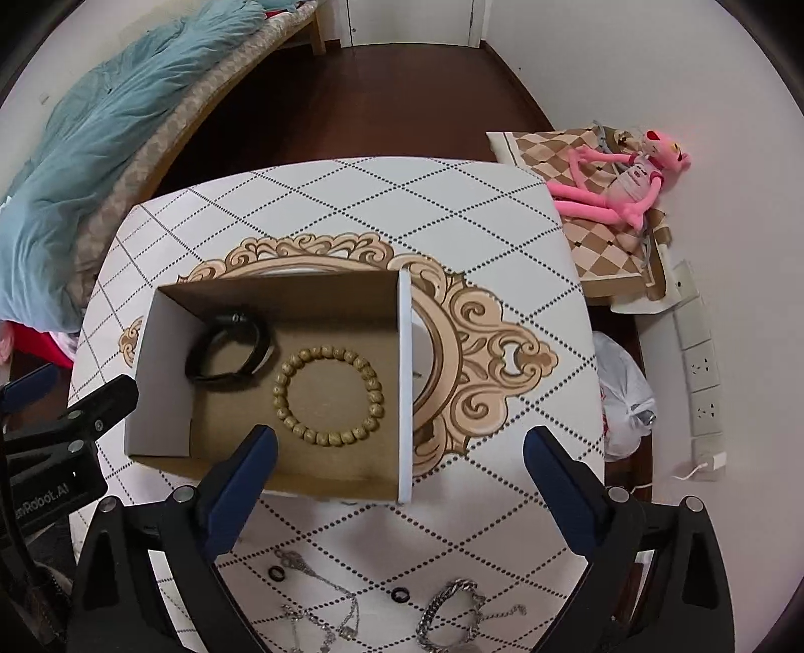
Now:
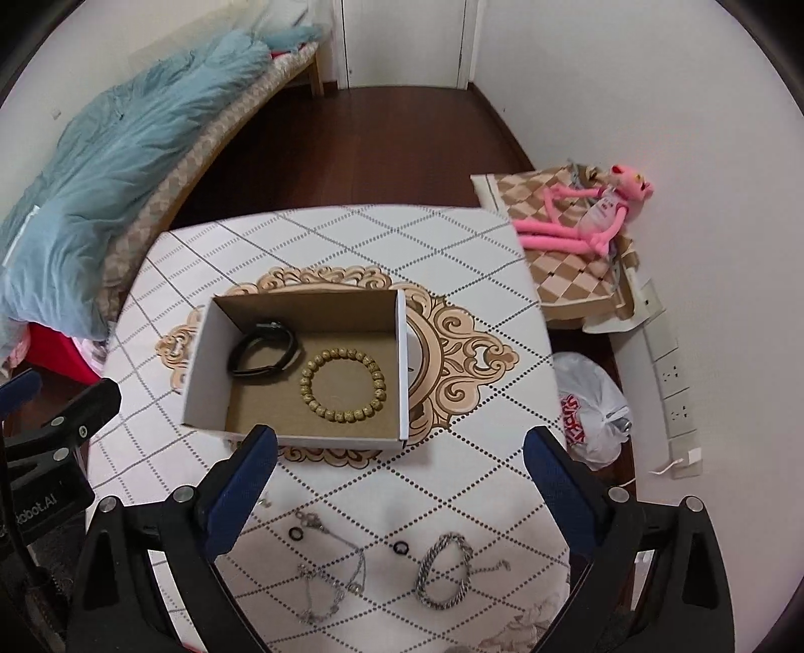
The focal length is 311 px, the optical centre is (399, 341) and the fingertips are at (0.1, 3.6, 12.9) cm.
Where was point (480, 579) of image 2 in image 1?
[491, 625]
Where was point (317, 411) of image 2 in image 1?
[295, 431]
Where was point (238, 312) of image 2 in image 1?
[193, 301]
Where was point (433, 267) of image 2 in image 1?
[448, 234]
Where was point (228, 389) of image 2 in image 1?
[190, 397]
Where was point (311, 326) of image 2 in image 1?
[288, 315]
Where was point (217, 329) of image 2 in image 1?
[167, 325]
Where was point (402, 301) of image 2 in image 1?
[405, 283]
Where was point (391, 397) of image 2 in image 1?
[390, 412]
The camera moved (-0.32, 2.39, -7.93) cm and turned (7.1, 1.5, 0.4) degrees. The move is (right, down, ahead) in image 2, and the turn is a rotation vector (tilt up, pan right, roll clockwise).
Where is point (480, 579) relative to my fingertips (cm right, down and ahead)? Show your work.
Match in image 1: (491, 625)
Lens distortion: too large to triangulate
Estimated depth ≈ 20.6 cm
Right of the camera ≈ 7.1 cm
Down from the camera ≈ 20.9 cm
From the fingertips = (right, down, depth) − fingertips = (7.1, 20.9, 20.6) − (0.1, 3.6, 12.9) = (7.0, 17.3, 7.7) cm
Between the fingers? no
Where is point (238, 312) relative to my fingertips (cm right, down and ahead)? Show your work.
Match in image 1: (193, 301)
Lens distortion: too large to triangulate
Estimated depth ≈ 26.8 cm
Right of the camera ≈ -15.4 cm
Down from the camera ≈ -2.8 cm
From the fingertips = (right, down, depth) − fingertips = (-15.4, -2.8, 26.8) − (0.1, 3.6, 12.9) = (-15.5, -6.4, 13.9) cm
Between the fingers? no
